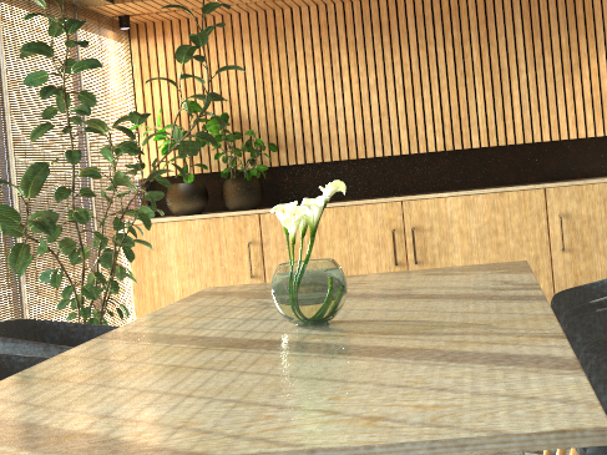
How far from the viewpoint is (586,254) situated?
9184 mm

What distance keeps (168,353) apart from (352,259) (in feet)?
18.5

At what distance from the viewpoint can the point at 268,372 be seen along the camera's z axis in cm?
331

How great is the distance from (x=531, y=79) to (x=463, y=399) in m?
7.53

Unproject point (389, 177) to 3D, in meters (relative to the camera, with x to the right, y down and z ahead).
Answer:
(0.80, -0.46, 10.22)

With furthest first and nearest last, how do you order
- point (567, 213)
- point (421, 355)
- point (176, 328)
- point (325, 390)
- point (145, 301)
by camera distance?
point (145, 301)
point (567, 213)
point (176, 328)
point (421, 355)
point (325, 390)

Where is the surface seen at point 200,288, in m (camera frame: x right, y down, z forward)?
(-0.89, 0.52, 9.72)

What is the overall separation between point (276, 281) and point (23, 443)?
5.44 ft

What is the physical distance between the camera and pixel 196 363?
11.9 feet

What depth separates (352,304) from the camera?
481 cm

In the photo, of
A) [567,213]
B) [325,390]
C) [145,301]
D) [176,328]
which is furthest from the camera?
[145,301]

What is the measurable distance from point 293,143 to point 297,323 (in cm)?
600

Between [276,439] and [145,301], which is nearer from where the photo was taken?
[276,439]

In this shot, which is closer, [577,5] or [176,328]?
[176,328]

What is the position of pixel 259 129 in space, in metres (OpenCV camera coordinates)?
(-0.40, -0.92, 10.38)

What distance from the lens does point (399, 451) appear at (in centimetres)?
228

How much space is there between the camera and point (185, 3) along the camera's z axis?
9.35m

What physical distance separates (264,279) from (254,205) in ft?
2.24

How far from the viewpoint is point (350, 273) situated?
9.51 metres

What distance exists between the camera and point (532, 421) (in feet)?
7.63

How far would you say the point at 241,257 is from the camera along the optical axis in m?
9.65

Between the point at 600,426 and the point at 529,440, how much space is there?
0.48ft

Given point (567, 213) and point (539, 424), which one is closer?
point (539, 424)
